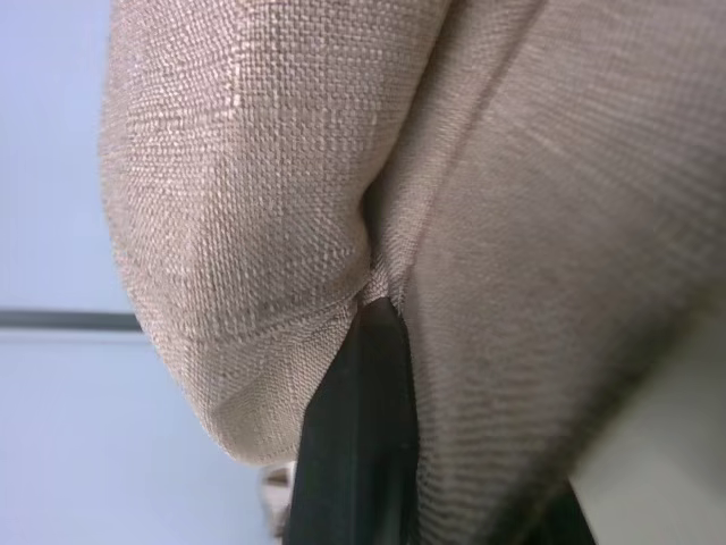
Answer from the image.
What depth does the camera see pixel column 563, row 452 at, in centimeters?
approx. 6.2 centimeters
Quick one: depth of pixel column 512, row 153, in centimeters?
approx. 6.3 centimeters
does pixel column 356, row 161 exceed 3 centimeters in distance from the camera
yes
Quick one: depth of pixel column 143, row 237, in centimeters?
approx. 7.5 centimeters
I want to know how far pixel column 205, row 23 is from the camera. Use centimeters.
approx. 6.2 centimeters
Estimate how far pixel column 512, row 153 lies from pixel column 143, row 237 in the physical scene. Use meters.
approx. 0.061 meters
